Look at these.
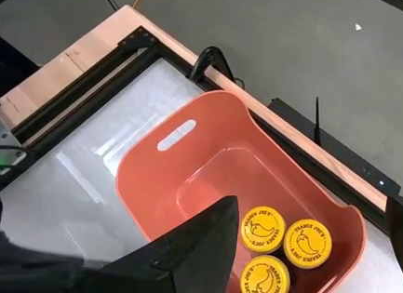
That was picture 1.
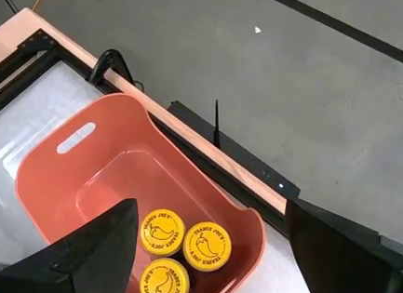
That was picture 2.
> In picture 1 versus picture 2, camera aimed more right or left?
Left.
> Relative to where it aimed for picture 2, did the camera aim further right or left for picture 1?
Left.
